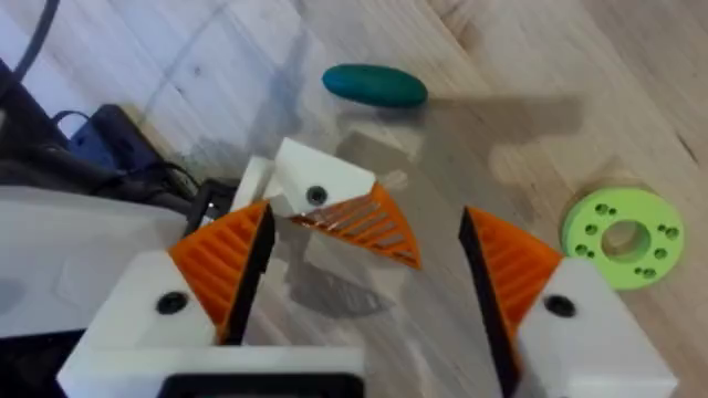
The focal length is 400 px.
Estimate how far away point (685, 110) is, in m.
0.330
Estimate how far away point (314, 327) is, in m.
0.415
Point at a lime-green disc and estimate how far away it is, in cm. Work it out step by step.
Location: (633, 269)
Edge pixels: (578, 201), (673, 267)
Apparent span = sqrt((673 - 578)^2 + (267 - 201)^2) = 116 px
Actual span ≈ 9.2 cm
Distance = focal length * actual span / apparent span = 400 * 9.2 / 116 = 31.7 cm
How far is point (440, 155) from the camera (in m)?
0.364
